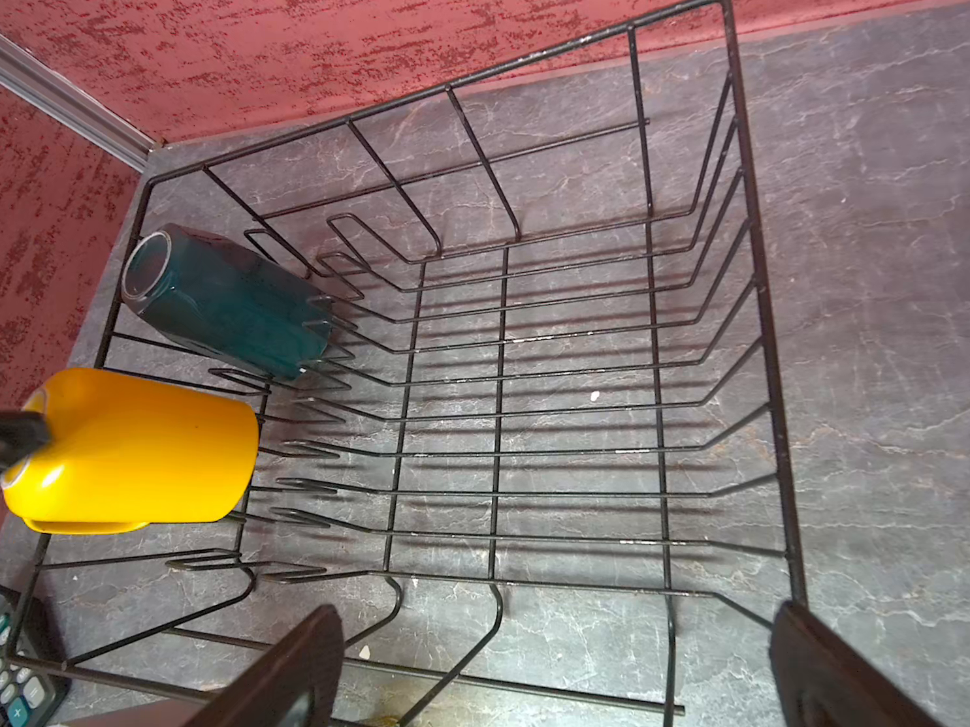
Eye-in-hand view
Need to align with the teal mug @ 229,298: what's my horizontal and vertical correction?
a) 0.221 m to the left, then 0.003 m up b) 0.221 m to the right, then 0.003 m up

a)

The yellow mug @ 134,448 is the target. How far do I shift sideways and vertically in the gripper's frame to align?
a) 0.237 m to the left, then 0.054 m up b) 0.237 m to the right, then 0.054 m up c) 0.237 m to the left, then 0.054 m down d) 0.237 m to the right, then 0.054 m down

c)

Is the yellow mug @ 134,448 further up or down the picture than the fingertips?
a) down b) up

b)

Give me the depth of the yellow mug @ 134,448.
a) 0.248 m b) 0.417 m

a)

